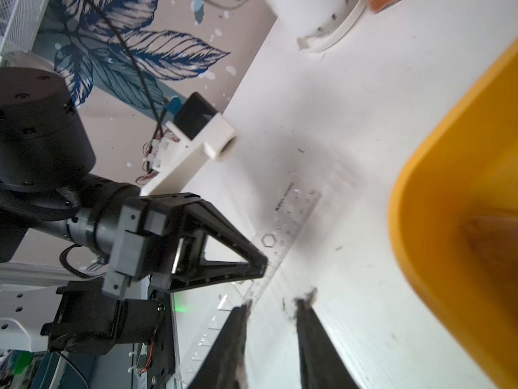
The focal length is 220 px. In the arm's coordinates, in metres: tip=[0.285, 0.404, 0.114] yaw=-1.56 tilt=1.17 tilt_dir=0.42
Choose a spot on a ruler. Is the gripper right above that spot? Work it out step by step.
Ruler: at (288, 222)
Going straight down, the gripper lands at: (369, 325)
Offset right in the picture ≈ -0.070 m
Offset up in the picture ≈ 0.097 m
Picture right, in the arm's axes = (cos(yaw), sin(yaw)) = (cos(-1.56), sin(-1.56)) = (0.011, -1.000)
Picture up, in the arm's axes = (-sin(yaw), cos(yaw)) = (1.000, 0.011)
Move = offset right · picture right + offset up · picture up = -0.070 · (0.011, -1.000) + 0.097 · (1.000, 0.011) = (0.096, 0.071) m
Goal = tip + move = (0.285, 0.404) + (0.096, 0.071) = (0.381, 0.475) m
Distance to move = √(0.096² + 0.071²) = 0.119 m
Lined up (within 0.02 m)? 0.119 ≥ 0.02, so no
